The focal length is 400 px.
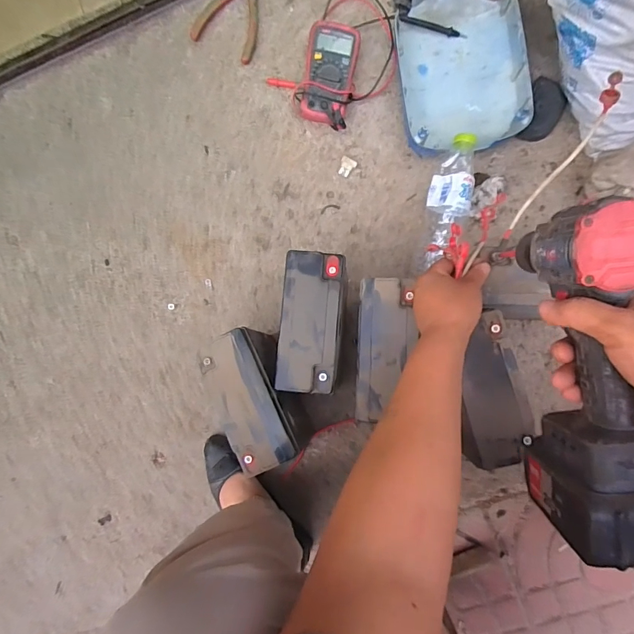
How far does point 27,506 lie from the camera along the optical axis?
726 mm

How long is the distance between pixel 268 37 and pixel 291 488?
2.420 feet

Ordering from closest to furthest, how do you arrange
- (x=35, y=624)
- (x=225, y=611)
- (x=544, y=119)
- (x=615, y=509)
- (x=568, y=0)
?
(x=225, y=611), (x=615, y=509), (x=568, y=0), (x=544, y=119), (x=35, y=624)

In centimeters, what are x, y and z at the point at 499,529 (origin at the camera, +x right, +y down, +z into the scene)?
(29.6, 34.6, 63.7)

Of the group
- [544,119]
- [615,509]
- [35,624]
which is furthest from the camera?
[35,624]

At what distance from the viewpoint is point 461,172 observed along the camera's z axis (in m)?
0.577

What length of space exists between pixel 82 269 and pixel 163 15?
1.482ft

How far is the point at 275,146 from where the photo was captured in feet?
2.211

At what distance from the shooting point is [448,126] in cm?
64.4

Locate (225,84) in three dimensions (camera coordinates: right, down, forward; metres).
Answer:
(-0.153, -0.386, 0.680)

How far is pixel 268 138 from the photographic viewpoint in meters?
0.676

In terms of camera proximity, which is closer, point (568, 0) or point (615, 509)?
point (615, 509)

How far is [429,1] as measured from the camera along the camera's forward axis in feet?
2.054

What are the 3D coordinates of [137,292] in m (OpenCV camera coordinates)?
(-0.313, -0.042, 0.699)

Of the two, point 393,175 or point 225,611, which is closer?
point 225,611

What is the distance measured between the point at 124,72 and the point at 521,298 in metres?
0.724

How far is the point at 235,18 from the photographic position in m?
0.671

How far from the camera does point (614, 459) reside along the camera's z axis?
0.849 feet

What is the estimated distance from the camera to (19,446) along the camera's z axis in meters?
0.720

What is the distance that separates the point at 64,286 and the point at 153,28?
0.465 m

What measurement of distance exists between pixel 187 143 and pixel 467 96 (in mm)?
462

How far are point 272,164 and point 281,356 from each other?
354 mm

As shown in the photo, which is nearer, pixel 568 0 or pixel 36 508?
pixel 568 0
